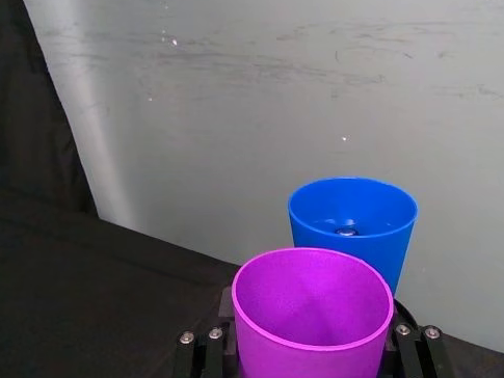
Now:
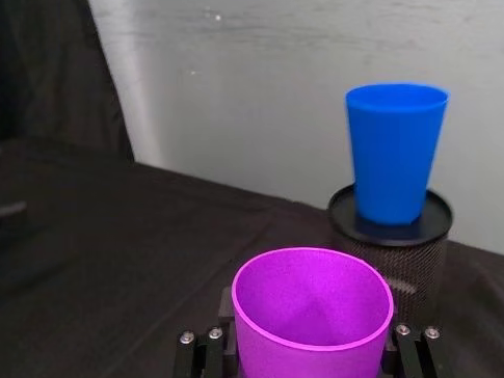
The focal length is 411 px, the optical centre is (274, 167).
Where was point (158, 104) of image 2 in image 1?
[115, 130]
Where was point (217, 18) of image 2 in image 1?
[174, 43]
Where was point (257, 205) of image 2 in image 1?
[207, 276]
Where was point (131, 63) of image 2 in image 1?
[84, 87]
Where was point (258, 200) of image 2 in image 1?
[208, 269]
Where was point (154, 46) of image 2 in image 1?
[108, 69]
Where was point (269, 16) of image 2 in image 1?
[229, 43]
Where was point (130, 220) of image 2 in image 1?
[58, 298]
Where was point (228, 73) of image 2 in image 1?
[187, 101]
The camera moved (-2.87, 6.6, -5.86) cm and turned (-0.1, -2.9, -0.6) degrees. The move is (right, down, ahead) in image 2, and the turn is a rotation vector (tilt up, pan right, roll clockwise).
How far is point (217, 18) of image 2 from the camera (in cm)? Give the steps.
In image 1: (174, 43)
Lens distortion: small
Without the rotation = (174, 43) rotated by (0.1, 2.9, 0.6) degrees = (197, 43)
Shift in y = 43 - 18 = 25 px
Pixels from centre = 43 - 167 = -124 px
Depth = (focal length × move down - pixels from centre × move ahead) / shift = (411 × 6.6 - (-124) × (-5.86)) / 25 = (2712.6 - 726.64) / 25 = 1985.96 / 25 = 79.4 cm
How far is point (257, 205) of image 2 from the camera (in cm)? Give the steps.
In image 1: (207, 276)
Lens distortion: small
Without the rotation = (207, 276) rotated by (0.1, 2.9, 0.6) degrees = (227, 274)
Shift in y = 274 - 205 = 69 px
Pixels from centre = 274 - 167 = 107 px
Depth = (focal length × move down - pixels from centre × move ahead) / shift = (411 × 6.6 - 107 × (-5.86)) / 69 = (2712.6 - (-627.02)) / 69 = 3339.62 / 69 = 48.4 cm
